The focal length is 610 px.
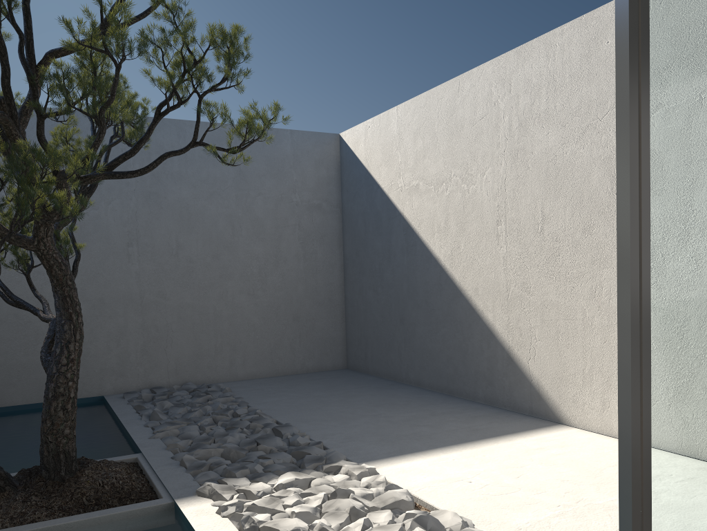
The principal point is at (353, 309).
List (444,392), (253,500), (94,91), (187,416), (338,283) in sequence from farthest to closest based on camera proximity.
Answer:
(338,283) > (444,392) > (187,416) > (253,500) > (94,91)

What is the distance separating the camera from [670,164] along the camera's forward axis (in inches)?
34.5

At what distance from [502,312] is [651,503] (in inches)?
160

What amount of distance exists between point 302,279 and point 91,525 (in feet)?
14.2

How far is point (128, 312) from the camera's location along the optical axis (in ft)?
20.0

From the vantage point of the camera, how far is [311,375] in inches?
271

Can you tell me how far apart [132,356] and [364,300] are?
2497 millimetres

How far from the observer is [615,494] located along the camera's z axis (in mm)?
2973

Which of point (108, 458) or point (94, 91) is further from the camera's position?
point (108, 458)

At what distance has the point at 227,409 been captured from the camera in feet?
16.4

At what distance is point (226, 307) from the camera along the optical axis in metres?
6.56

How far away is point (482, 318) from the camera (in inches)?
199

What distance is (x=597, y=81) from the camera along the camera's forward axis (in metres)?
3.93

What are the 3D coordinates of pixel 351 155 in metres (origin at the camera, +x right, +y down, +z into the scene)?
(-0.03, -1.74, 6.90)

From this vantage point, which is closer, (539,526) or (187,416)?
(539,526)

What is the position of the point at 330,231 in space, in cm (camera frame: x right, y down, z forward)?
(-27, -91, 711)

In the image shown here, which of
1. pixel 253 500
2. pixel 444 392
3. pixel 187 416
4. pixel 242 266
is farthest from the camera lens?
pixel 242 266

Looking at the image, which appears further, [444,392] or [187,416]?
[444,392]

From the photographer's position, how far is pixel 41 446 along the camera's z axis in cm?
312

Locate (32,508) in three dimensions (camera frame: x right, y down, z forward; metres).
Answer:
(-1.55, 0.96, 2.96)

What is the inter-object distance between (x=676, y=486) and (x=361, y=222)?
19.7 ft

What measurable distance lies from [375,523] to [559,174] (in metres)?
2.79

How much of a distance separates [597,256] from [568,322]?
0.51 meters
